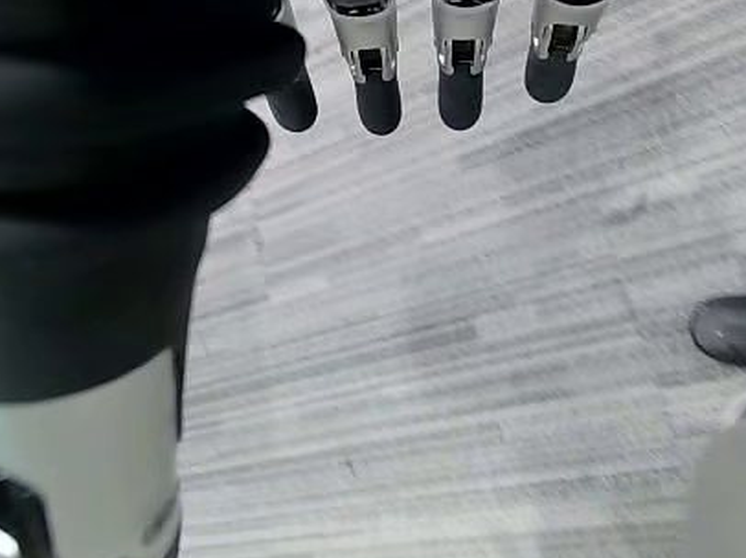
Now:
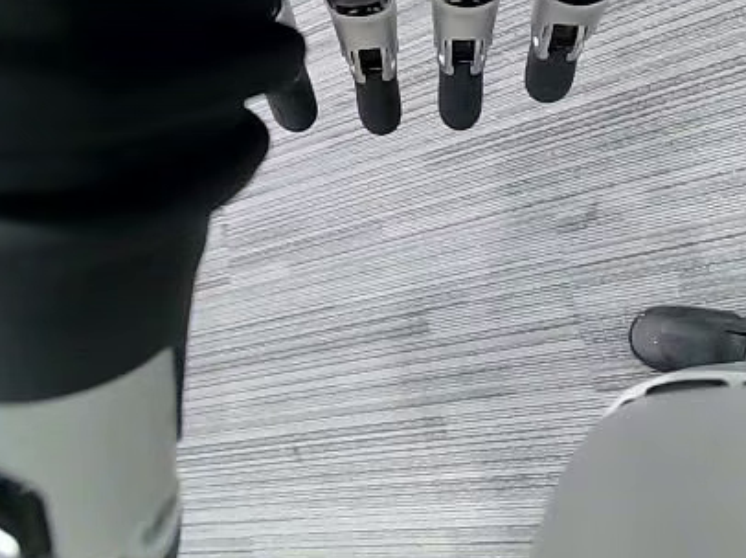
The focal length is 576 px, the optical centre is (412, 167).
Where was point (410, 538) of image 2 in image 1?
[473, 548]
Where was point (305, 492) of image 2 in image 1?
[362, 505]
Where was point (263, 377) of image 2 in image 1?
[310, 391]
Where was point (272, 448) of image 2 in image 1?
[325, 462]
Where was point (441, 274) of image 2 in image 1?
[486, 277]
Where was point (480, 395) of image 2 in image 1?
[536, 398]
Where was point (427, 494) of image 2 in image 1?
[487, 502]
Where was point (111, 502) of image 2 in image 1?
on the gripper
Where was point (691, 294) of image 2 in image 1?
out of view
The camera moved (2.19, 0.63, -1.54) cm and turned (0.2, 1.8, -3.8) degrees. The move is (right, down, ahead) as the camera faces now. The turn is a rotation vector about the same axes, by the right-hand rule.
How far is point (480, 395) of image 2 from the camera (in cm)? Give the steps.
Match in image 1: (536, 398)
Lens distortion: small
With the camera's turn undone = (536, 398) rotated by (-0.2, -1.8, 3.8) degrees = (502, 406)
Parallax in x = 502 − 480 = 22 px
Pixels from centre = 502 − 412 = 90 px
Depth = (focal length × move right − pixels from centre × move ahead) ÷ parallax = (576 × 2.19 − 90 × (-1.54)) ÷ 22 = (1261.44 − (-138.6)) ÷ 22 = 1400.04 ÷ 22 = 63.6 cm
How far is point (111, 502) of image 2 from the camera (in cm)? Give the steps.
Match in image 1: it moves with the camera, so can't triangulate
Depth by eye ≈ 6.3 cm
